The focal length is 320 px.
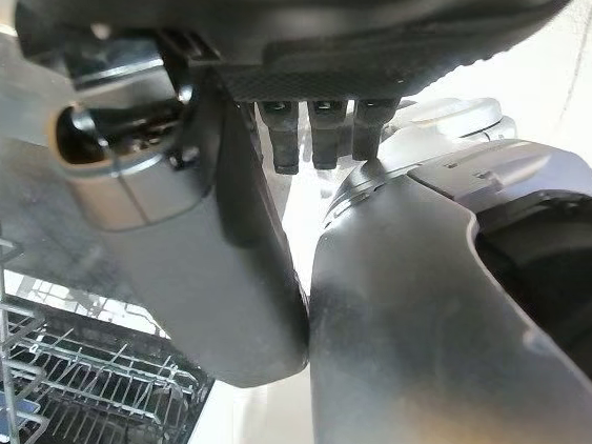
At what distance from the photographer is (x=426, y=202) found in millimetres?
87

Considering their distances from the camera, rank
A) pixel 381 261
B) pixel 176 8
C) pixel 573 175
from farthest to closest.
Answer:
1. pixel 573 175
2. pixel 381 261
3. pixel 176 8

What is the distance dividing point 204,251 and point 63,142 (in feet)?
0.09

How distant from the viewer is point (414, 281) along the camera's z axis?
6.6cm

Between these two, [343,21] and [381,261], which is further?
[381,261]

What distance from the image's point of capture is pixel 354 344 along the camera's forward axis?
6.5 centimetres

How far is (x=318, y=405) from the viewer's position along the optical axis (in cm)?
6.7

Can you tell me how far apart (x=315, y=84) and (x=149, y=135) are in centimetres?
3.4

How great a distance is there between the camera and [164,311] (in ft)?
0.21

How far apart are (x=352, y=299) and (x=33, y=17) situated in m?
0.07

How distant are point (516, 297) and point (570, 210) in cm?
3.0

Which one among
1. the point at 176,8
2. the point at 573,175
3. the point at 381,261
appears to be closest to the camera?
the point at 176,8

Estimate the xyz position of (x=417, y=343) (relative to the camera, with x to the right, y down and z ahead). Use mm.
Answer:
(22, 22, 57)

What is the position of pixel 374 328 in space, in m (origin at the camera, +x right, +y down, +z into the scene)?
(0.016, 0.022, 0.064)

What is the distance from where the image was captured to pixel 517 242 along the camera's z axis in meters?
0.07

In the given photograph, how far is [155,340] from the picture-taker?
1.671 ft

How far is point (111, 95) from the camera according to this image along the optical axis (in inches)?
1.84

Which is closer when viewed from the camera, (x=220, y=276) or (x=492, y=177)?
(x=220, y=276)

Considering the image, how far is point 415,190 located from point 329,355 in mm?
56

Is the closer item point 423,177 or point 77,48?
point 77,48

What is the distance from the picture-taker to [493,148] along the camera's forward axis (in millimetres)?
118

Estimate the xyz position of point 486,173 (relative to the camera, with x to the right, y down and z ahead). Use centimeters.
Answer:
(6.3, -1.6, 10.4)

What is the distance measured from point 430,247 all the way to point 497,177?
50mm
